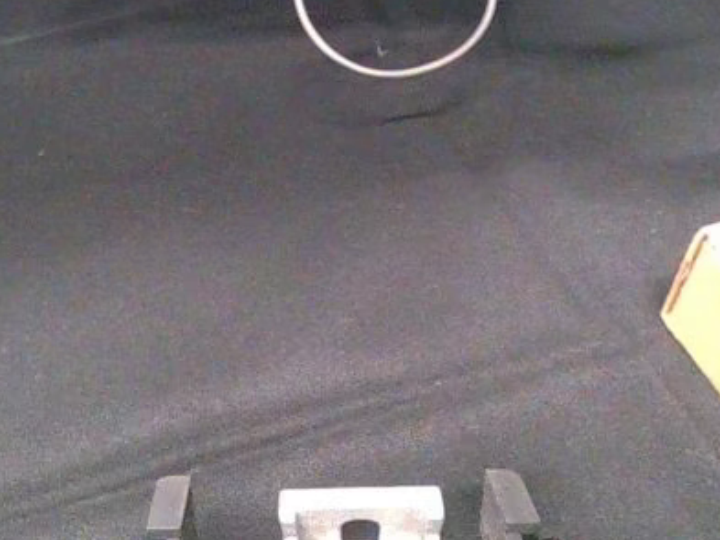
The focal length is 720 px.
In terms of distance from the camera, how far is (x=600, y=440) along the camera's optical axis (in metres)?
0.214

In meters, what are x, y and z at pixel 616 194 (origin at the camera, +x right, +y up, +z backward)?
(0.095, 0.028, -0.281)

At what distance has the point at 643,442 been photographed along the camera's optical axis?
8.43 inches

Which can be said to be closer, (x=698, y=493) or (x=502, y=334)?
(x=698, y=493)

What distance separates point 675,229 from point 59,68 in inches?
10.94

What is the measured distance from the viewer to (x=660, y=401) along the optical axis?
0.223 metres

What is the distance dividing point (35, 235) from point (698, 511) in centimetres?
23.3

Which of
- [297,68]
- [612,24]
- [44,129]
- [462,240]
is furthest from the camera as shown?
[612,24]

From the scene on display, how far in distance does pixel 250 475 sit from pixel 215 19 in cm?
24.9

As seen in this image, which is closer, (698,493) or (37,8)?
(698,493)

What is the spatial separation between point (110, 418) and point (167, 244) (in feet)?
0.236

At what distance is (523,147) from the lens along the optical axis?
11.77 inches

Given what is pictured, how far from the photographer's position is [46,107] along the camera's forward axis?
1.029 feet

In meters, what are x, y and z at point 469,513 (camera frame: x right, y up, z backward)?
(0.029, -0.065, -0.199)

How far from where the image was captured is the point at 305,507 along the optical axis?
156mm

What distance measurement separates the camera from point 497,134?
304mm

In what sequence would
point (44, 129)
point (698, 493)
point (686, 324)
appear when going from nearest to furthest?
point (698, 493)
point (686, 324)
point (44, 129)

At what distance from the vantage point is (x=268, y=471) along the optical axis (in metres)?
0.205

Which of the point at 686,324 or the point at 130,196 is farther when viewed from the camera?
the point at 130,196

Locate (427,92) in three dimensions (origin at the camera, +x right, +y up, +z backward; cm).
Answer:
(2.9, 7.9, -32.2)

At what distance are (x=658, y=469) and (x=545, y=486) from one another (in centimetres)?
3.2

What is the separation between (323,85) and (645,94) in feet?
0.460

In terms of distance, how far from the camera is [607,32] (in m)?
0.355
